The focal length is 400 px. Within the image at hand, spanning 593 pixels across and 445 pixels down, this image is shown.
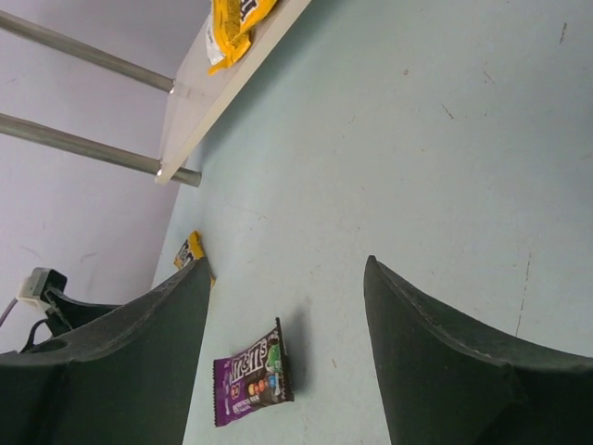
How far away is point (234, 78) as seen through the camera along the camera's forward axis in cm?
41.0

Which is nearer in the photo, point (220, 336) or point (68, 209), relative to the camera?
point (220, 336)

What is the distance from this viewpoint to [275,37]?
0.361m

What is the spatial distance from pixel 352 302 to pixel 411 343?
7.41 inches

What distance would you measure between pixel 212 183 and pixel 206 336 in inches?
8.86

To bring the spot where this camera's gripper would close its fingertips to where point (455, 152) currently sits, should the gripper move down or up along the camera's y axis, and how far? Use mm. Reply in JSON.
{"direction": "up", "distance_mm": 58}

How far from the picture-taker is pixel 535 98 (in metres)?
0.200

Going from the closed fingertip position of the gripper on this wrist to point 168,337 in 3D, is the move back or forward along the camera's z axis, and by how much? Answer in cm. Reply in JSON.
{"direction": "back", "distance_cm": 5.3}

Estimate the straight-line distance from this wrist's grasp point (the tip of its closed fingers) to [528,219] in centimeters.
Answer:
12.2

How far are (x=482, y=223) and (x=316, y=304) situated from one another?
0.147 metres

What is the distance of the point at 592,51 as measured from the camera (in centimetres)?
18.2

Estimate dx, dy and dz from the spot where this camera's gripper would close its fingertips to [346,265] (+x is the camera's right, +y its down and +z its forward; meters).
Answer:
(0.040, 0.015, 0.144)

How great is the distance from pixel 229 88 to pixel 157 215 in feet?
1.496

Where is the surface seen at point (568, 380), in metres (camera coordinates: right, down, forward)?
(0.030, 0.017, 0.044)

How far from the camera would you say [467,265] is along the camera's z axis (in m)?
0.210

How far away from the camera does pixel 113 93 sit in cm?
71.4

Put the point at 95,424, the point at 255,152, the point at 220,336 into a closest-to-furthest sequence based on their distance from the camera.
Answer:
the point at 95,424 → the point at 220,336 → the point at 255,152

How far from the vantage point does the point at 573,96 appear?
0.605 feet

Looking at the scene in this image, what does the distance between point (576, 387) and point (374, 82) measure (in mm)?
299

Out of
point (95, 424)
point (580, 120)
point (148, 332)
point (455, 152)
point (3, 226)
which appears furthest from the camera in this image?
point (3, 226)

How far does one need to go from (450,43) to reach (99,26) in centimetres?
65.2

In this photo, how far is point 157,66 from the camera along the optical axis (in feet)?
2.416

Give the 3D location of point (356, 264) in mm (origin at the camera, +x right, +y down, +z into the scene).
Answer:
(42, 30, 284)

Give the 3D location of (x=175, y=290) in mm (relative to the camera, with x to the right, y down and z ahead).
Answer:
(-32, 18, 106)

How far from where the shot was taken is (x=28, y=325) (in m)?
0.740

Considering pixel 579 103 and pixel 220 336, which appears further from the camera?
pixel 220 336
